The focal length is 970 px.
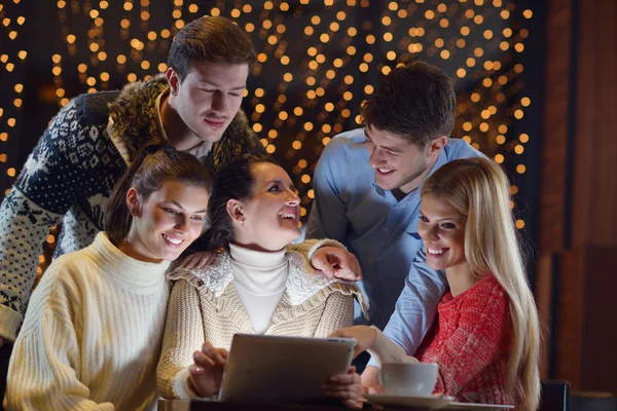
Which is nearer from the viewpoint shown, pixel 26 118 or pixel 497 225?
pixel 497 225

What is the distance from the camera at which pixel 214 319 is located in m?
2.17

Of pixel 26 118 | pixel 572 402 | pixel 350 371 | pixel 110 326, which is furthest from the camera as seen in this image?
pixel 26 118

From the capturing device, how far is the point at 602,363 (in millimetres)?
3893

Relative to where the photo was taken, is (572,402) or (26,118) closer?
(572,402)

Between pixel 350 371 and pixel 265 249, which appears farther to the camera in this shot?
pixel 265 249

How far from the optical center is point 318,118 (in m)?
4.17

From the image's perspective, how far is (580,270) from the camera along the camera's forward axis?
3963 mm

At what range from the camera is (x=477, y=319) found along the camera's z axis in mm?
1984

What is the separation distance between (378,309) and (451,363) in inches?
28.0

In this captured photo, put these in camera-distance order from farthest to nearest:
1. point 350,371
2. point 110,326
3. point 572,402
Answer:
point 572,402 > point 110,326 > point 350,371

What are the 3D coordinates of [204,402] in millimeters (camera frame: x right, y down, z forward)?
(-158, 298, 1465)

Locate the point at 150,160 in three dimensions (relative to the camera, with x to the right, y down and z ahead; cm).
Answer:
(-35, -10, 215)

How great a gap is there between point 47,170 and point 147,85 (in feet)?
1.11

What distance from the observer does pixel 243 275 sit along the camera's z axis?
225 cm

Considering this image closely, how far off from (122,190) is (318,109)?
210cm

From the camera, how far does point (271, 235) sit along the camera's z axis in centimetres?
225

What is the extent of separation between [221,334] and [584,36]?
2.61 metres

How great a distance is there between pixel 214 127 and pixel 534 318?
848 millimetres

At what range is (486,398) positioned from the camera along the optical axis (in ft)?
6.47

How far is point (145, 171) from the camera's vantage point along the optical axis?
6.98 feet

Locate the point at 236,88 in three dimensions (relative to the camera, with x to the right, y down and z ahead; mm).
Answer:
(-171, -276, 2289)

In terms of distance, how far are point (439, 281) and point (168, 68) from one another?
835 mm
